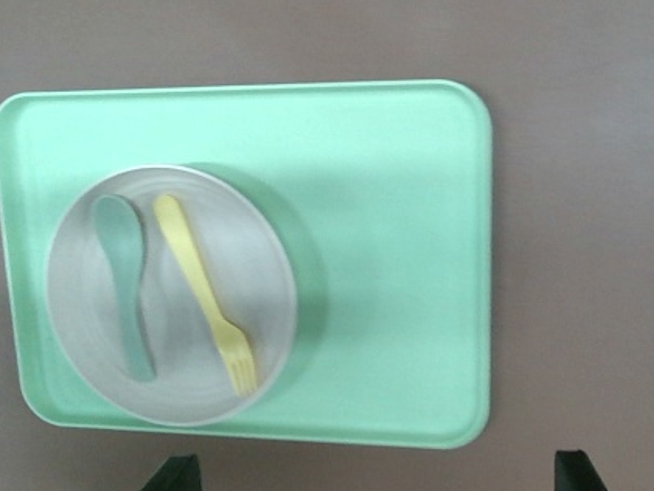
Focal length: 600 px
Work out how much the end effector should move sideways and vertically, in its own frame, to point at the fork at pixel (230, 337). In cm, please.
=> Left 12.9 cm, down 4.6 cm.
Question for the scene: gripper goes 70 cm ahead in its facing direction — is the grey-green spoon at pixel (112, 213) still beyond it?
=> No.
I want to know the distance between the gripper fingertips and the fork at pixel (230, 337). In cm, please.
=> ~32.0 cm.
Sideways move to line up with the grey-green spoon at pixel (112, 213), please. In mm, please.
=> Left 212 mm.
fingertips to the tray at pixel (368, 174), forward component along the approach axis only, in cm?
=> ~27.7 cm.
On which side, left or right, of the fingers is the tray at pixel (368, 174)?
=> Left.
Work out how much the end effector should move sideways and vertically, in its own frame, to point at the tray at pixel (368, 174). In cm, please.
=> Left 2.2 cm, up 7.7 cm.
